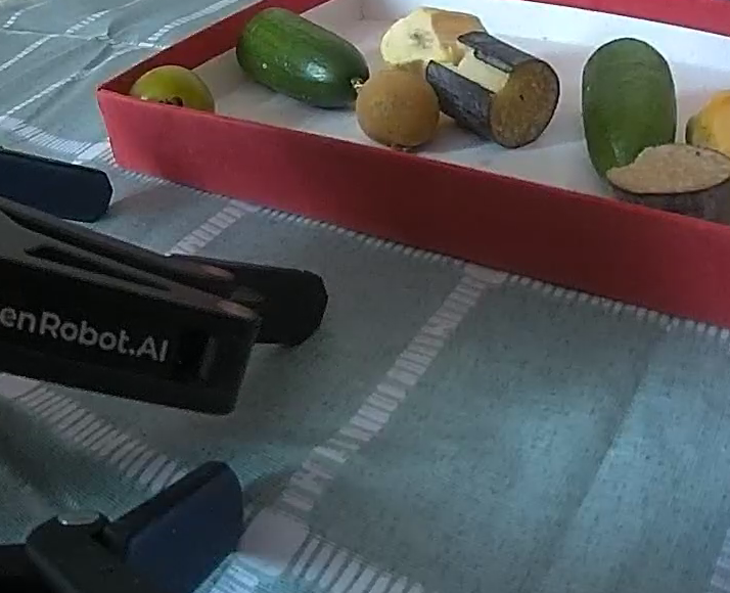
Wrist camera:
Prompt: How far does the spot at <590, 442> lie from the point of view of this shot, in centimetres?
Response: 16.2 cm

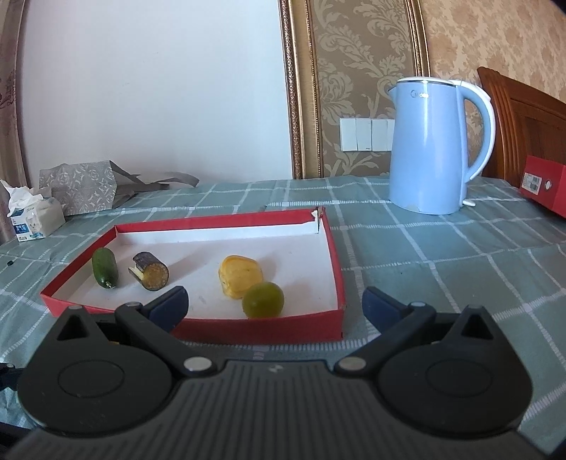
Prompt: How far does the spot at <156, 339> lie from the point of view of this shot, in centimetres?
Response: 6.5 cm

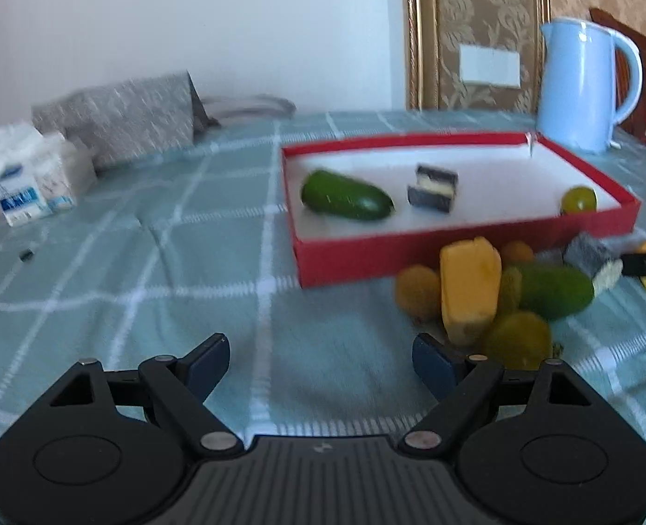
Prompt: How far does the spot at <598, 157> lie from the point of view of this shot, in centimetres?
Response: 41.6 cm

